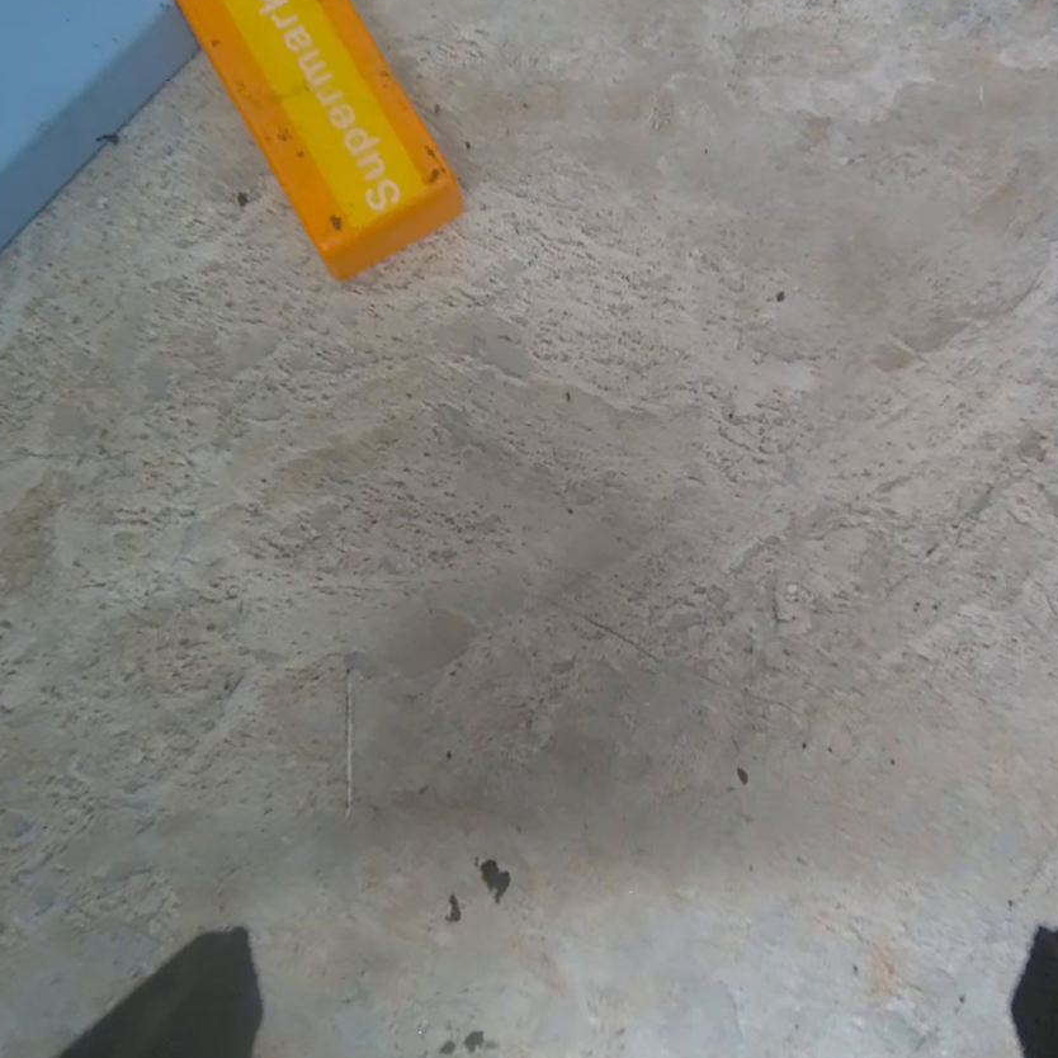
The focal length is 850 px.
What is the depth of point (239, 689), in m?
0.157
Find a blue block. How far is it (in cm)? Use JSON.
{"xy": [15, 80], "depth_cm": 15.4}
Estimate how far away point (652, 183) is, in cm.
18.2
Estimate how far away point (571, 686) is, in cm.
16.4
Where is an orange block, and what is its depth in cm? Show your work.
Location: (363, 170)
Edge pixels: (255, 135), (384, 62)
Apparent size = √((384 − 255)² + (135 − 62)²) = 148 px
Real size ≈ 2.7 cm
Depth = focal length × real size / apparent size = 850 × 2.7 / 148 = 15.5 cm
